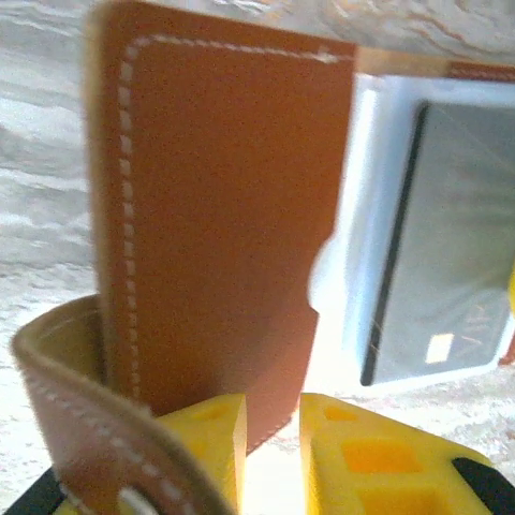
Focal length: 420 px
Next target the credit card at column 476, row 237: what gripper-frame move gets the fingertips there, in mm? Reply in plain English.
Estimate: 59 millimeters to the right, 25 millimeters up and 44 millimeters forward.

